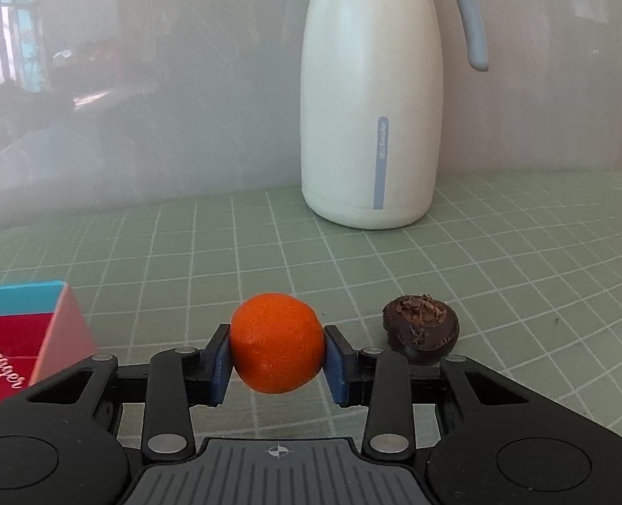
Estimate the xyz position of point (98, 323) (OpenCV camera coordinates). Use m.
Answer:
(-0.146, 0.050, 0.229)

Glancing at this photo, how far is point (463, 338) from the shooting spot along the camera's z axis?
22.2 centimetres

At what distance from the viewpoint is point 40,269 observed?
0.898ft

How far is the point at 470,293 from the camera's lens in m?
0.258

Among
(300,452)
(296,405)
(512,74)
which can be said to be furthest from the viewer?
(512,74)

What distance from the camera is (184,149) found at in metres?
0.381

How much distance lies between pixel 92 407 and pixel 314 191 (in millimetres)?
287

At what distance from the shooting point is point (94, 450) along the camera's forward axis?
0.052m

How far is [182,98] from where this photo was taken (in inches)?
13.86

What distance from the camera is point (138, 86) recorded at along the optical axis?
0.334 metres

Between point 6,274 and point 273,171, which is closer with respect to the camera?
point 6,274

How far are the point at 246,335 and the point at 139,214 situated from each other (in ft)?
0.914

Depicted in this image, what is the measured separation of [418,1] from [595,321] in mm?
279

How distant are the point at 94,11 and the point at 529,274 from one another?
0.476 metres

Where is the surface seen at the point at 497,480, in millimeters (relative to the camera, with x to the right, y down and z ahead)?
(32, 38, 49)

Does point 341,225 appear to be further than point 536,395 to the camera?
Yes

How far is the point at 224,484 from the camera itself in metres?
0.051

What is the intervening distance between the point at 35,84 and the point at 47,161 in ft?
0.304

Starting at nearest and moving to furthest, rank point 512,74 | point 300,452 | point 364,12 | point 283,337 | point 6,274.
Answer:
point 300,452
point 283,337
point 364,12
point 6,274
point 512,74

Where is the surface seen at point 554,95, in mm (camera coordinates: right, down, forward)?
(352, -217, 423)

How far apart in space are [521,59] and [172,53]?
1.383 feet

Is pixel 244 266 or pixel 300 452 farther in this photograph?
pixel 244 266

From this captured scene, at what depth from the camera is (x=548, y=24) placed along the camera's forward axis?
36.7 centimetres
